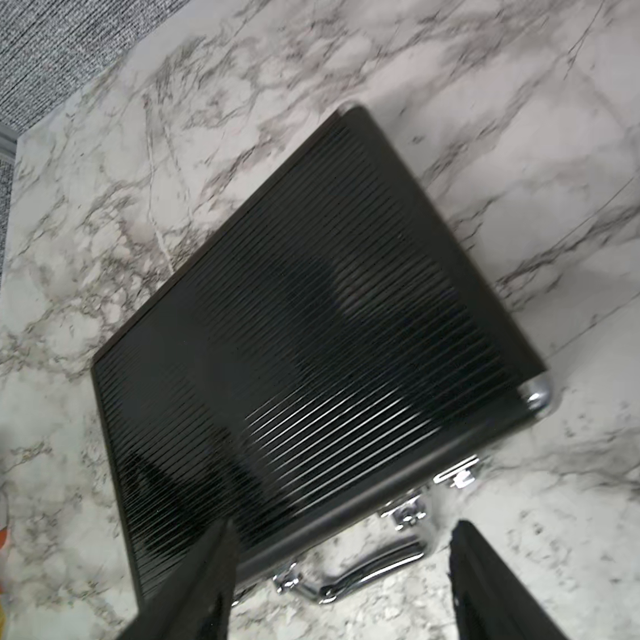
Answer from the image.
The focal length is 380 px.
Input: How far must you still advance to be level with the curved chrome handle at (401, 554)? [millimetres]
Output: I'd say 92mm.
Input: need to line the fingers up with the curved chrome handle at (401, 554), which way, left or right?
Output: The curved chrome handle at (401, 554)? right.
